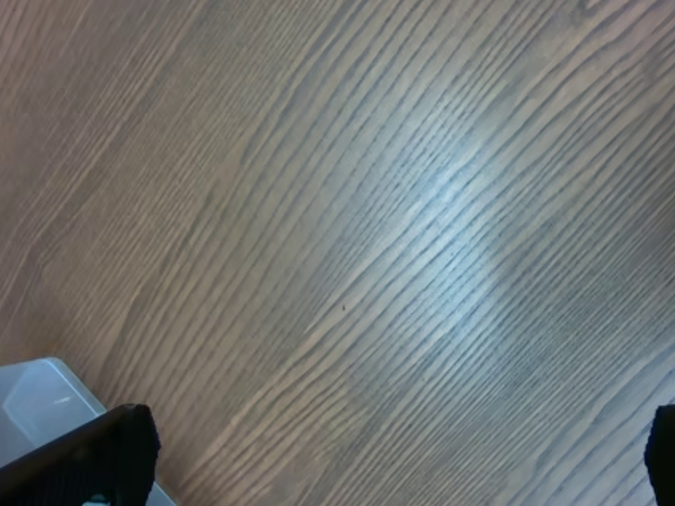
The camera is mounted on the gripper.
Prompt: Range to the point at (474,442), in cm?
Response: Somewhere near 33.0 centimeters.

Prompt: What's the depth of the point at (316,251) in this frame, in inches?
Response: I'd say 14.3 inches.

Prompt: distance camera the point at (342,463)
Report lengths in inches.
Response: Maybe 14.6 inches.

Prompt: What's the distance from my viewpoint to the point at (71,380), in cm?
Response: 44.5 centimeters.

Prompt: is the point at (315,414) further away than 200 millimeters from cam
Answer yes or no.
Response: Yes

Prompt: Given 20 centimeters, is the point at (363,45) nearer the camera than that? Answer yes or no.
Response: No

